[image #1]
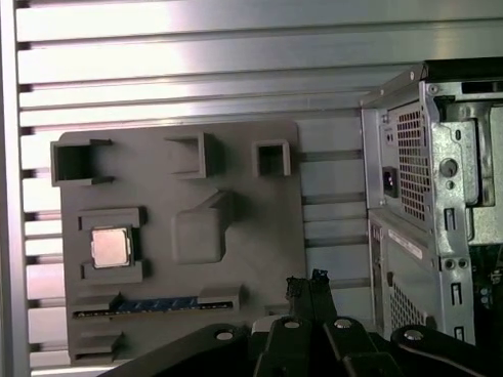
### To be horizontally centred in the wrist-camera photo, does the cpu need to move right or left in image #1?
Right.

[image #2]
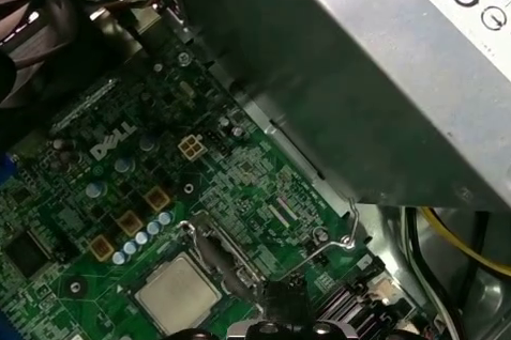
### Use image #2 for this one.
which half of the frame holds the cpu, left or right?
Left.

